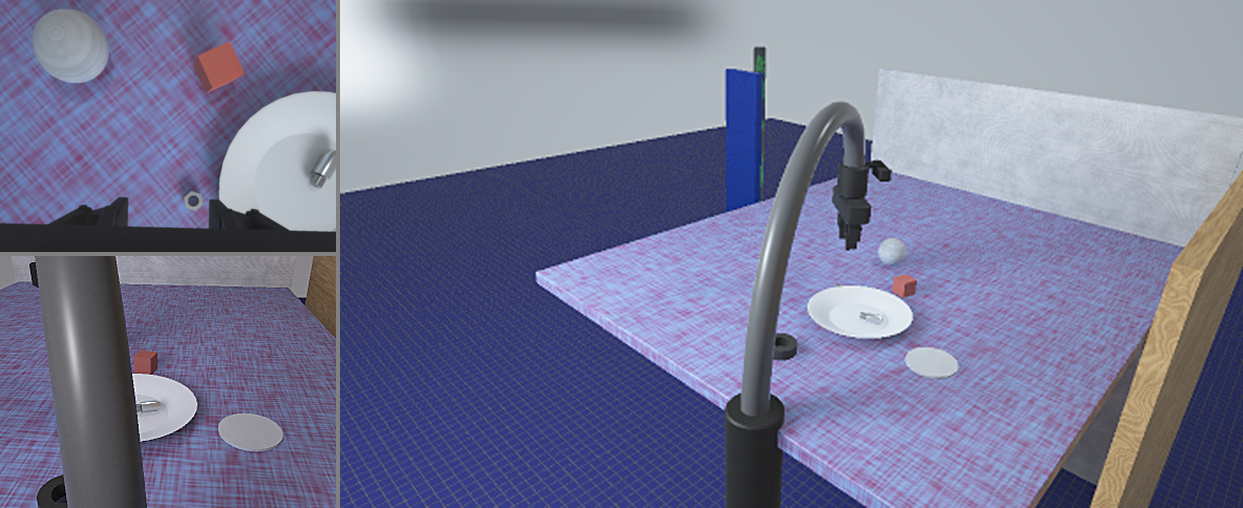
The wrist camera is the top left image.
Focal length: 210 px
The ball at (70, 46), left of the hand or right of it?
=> Pretty sure it's left.
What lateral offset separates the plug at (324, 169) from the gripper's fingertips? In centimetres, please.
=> Should be 16.4 centimetres to the right.
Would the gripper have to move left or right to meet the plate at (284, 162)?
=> It's right for the plate at (284, 162).
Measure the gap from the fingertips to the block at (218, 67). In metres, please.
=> Looks like 0.142 metres.
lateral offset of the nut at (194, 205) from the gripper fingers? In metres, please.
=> About 0.029 metres to the right, I think.
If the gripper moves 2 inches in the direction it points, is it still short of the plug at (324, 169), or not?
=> Yes
